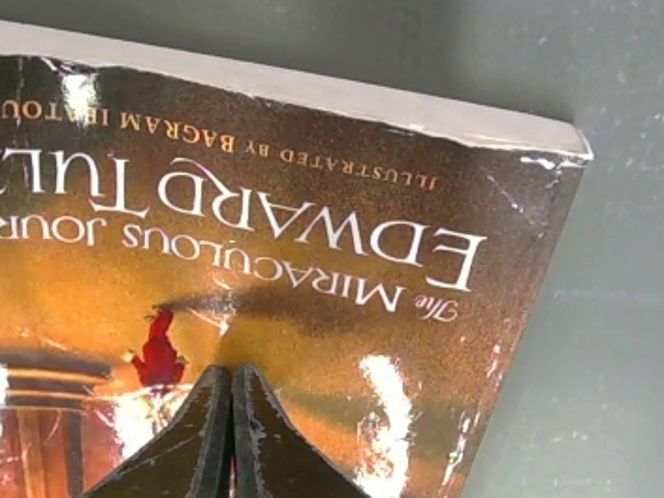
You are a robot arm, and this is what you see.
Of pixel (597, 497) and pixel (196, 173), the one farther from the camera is pixel (597, 497).
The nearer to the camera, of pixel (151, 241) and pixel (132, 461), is pixel (132, 461).
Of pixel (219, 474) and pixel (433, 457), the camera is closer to pixel (219, 474).
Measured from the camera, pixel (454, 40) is 12.1 centimeters away.
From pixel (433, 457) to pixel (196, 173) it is 7.3 centimeters.
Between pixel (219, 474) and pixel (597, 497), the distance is 10.7 centimeters.
